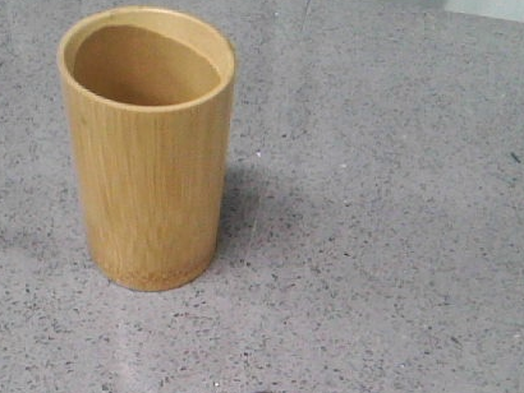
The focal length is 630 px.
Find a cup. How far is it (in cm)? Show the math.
Location: (147, 72)
Opposite edges: (75, 159), (227, 135)
Span in the image = sqrt((227 - 75)^2 + (159 - 135)^2) = 154 px
True span: about 7.4 cm
Depth = focal length * true span / span in the image = 630 * 7.4 / 154 = 30.3 cm
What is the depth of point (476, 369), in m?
0.341
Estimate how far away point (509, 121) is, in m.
0.475
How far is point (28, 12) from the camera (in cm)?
54.1
